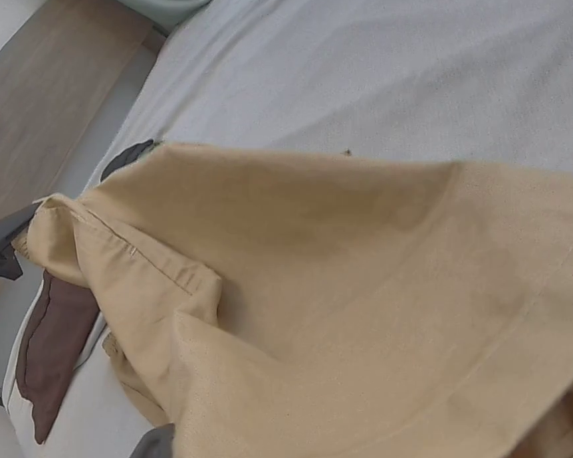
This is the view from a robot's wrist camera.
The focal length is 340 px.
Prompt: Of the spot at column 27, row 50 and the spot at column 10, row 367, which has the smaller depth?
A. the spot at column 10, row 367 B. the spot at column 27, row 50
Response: A.

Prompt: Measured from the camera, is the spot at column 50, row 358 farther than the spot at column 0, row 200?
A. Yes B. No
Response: B.

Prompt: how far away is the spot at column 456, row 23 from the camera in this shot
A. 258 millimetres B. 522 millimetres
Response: A.

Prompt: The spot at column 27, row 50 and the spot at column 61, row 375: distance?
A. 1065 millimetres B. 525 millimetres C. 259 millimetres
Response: A.

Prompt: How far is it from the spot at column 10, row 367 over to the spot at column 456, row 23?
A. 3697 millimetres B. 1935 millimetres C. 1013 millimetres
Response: C.

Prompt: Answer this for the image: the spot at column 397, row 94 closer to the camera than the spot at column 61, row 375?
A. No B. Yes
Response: B.

